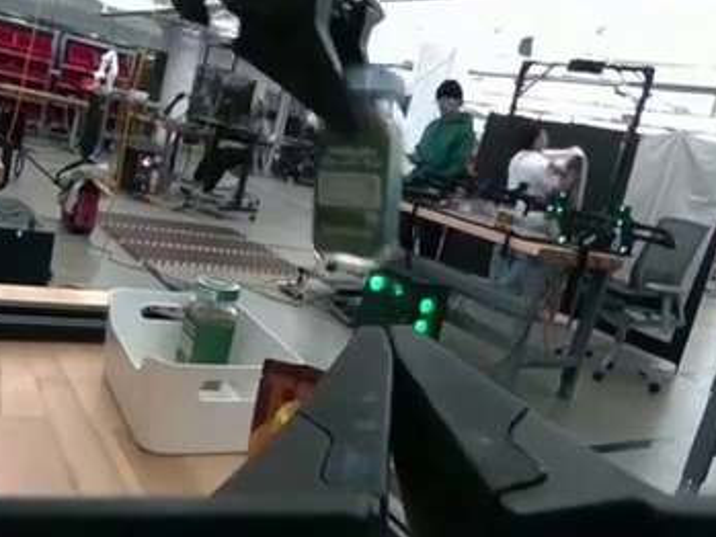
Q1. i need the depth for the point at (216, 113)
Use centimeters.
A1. 555.0 centimeters

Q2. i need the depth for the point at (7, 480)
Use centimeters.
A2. 44.8 centimeters

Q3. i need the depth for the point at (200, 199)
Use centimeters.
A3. 583.7 centimeters

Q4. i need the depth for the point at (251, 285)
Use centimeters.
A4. 445.3 centimeters

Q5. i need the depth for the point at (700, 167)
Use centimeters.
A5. 438.6 centimeters

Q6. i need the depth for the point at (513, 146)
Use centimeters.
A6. 427.9 centimeters

